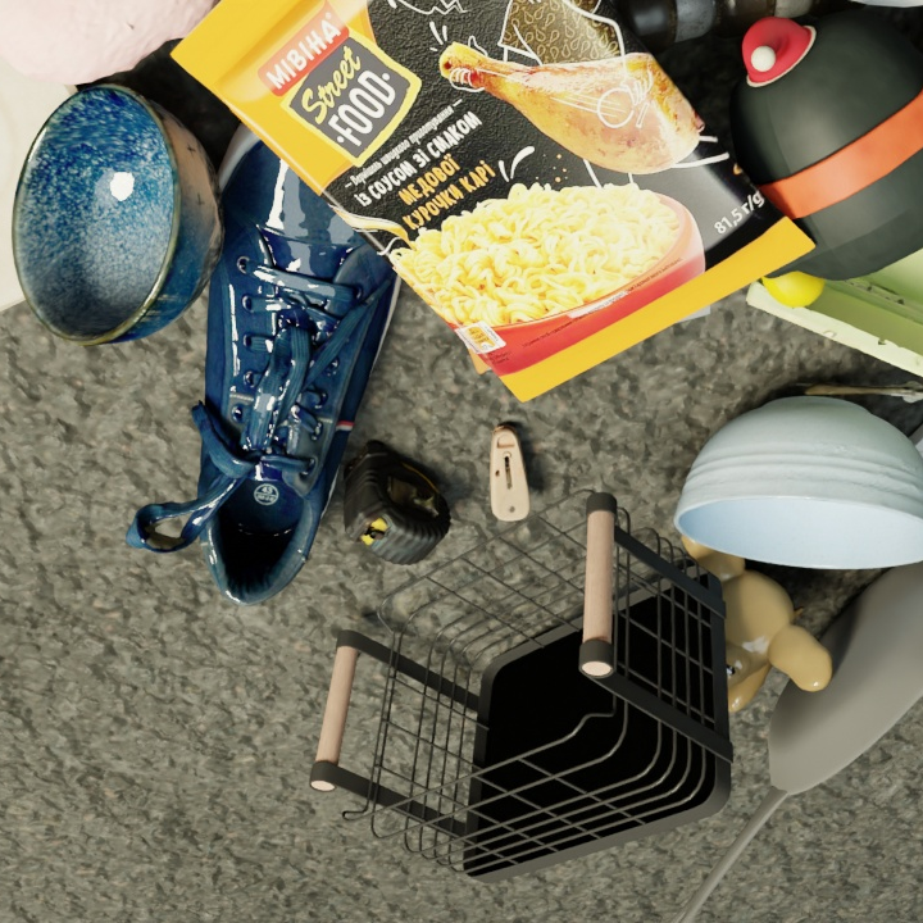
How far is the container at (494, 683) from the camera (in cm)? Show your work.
Edges: (309, 771), (732, 768)
Real size ≈ 25.6 cm
Size in pixels = sqrt((732 - 309)^2 + (771 - 768)^2) = 423 px
Focal length ≈ 1180 px
Distance = focal length * real size / size in pixels = 1180 * 25.6 / 423 = 71.4 cm
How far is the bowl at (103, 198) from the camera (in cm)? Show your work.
Edges: (115, 84), (115, 342)
Real size ≈ 11.8 cm
Size in pixels = 342 - 84 = 258 px
Distance = focal length * real size / size in pixels = 1180 * 11.8 / 258 = 54.0 cm
